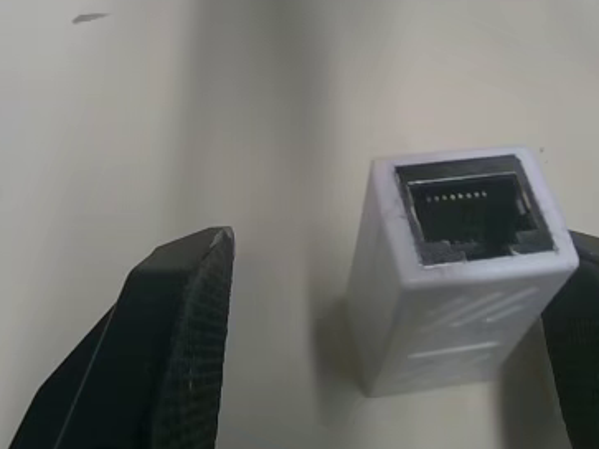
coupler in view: yes
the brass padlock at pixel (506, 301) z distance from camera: not in frame
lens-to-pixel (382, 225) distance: 3.1 in
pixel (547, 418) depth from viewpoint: 3.8 in
